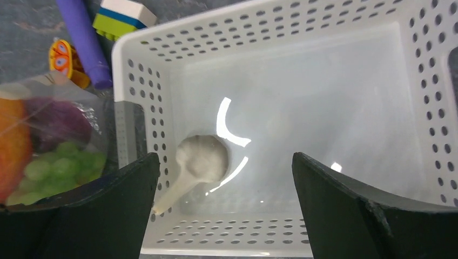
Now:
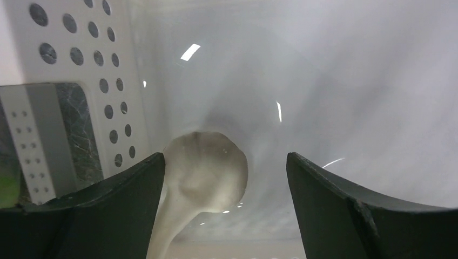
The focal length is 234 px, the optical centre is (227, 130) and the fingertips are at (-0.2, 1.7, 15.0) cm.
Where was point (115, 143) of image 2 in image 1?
[155, 137]
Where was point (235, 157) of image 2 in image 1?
[218, 149]
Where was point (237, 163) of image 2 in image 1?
[220, 153]
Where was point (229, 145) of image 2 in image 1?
[215, 142]
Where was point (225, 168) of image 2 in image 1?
[213, 155]
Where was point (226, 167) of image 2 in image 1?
[213, 155]
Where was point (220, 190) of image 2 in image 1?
[210, 168]
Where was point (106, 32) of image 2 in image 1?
[156, 85]
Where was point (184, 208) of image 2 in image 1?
[188, 178]
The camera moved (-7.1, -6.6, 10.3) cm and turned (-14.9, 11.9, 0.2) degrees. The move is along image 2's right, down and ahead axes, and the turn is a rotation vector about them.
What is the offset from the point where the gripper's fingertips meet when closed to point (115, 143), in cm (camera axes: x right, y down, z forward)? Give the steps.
Same point in image 1: (155, 137)
Lens distortion: small
With the camera's turn undone = (155, 137) rotated by (14.9, -11.9, -0.2) degrees = (94, 73)
Shift in y = 73 − 143 = -70 px
Pixels from centre = 73 − 130 = -57 px
Depth = (focal length × move down − pixels from centre × move ahead) / shift = (234 × (-6.6) − (-57) × 10.3) / (-70) = (-1544.4 − (-587.1)) / (-70) = -957.3 / (-70) = 13.7 cm
Right of the camera = (x − centre x) × depth / focal length = (115 − 227) × 13.7 / 234 = -6.6 cm
Down from the camera = (y − centre y) × depth / focal length = (143 − 130) × 13.7 / 234 = 0.8 cm
Offset = (right, down, depth) − fingertips = (-6.6, 0.8, 13.7) − (-0.2, 1.7, 15.0) = (-6.4, -0.9, -1.3) cm
Would the fingertips close on that exact spot? no
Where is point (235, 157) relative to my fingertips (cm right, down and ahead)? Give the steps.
Same point in image 1: (218, 149)
Lens distortion: small
With the camera's turn undone = (218, 149) rotated by (14.9, -11.9, -0.2) degrees = (167, 87)
Shift in y = 87 − 157 = -70 px
Pixels from centre = 87 − 130 = -43 px
Depth = (focal length × move down − pixels from centre × move ahead) / shift = (234 × (-6.6) − (-43) × 10.3) / (-70) = (-1544.4 − (-442.9)) / (-70) = -1101.5 / (-70) = 15.7 cm
Right of the camera = (x − centre x) × depth / focal length = (235 − 227) × 15.7 / 234 = 0.5 cm
Down from the camera = (y − centre y) × depth / focal length = (157 − 130) × 15.7 / 234 = 1.8 cm
Offset = (right, down, depth) − fingertips = (0.5, 1.8, 15.7) − (-0.2, 1.7, 15.0) = (0.7, 0.1, 0.7) cm
Would the fingertips close on that exact spot? yes
